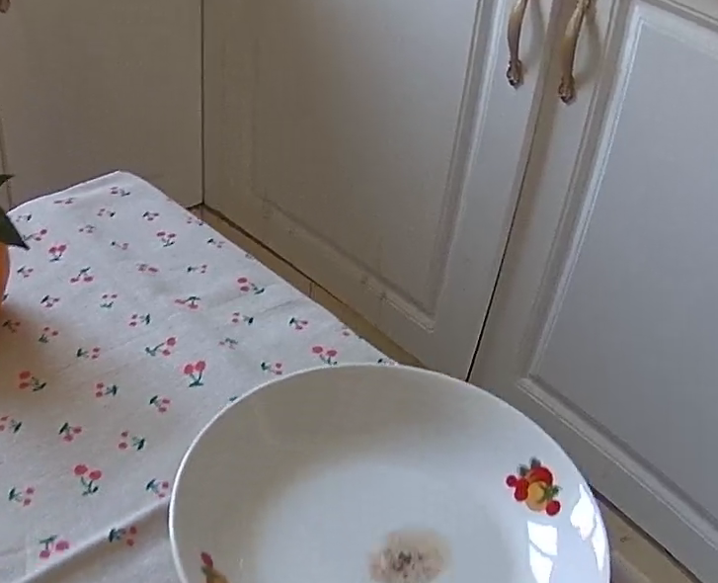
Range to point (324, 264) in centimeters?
about 120.9 cm
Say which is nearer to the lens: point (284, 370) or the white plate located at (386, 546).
the white plate located at (386, 546)
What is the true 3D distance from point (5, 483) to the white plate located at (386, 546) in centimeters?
about 17.7 cm
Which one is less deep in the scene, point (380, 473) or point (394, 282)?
point (380, 473)
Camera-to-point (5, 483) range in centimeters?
about 30.2 cm
